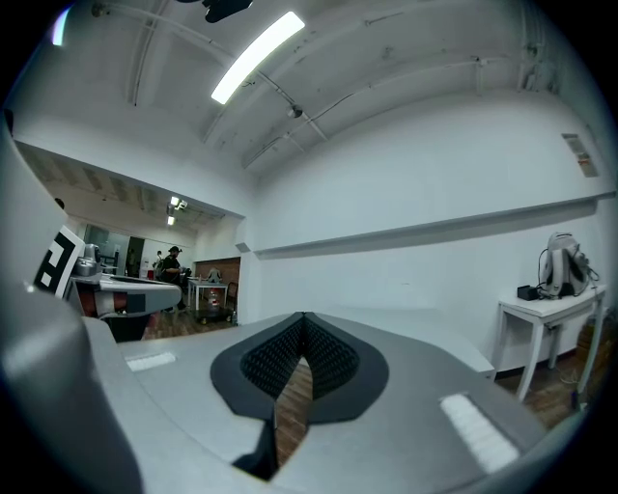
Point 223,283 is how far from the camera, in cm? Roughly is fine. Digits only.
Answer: 320
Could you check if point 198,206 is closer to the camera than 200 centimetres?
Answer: no
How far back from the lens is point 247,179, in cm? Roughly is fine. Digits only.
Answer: 248
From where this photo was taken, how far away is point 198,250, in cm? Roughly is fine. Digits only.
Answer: 495
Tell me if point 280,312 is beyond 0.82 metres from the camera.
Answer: yes
